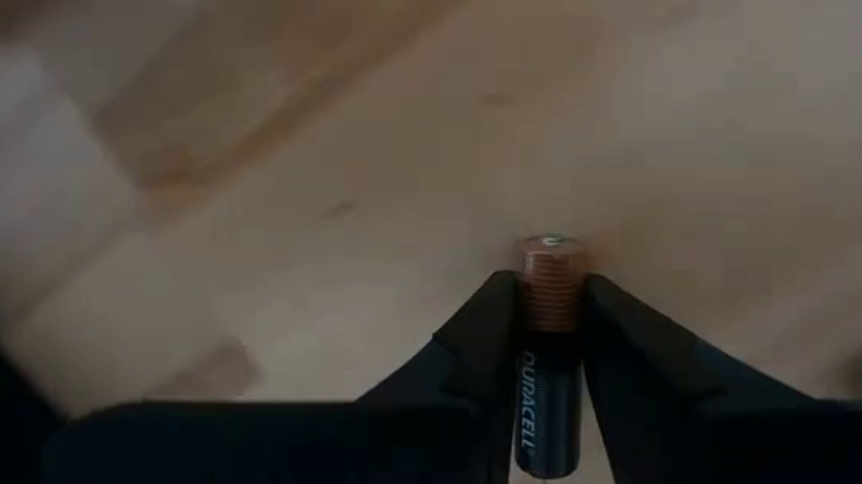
If the image were displayed upside down on a monitor, which of the copper-topped battery at 552,276 or the black-and-copper cylindrical battery at 549,391 would a viewer see further up the screen?
=> the black-and-copper cylindrical battery
Reading the photo as a north-up map, which of the black-and-copper cylindrical battery at 549,391 or the copper-topped battery at 552,276 would you reach first when walking in from its northern edge?
=> the copper-topped battery
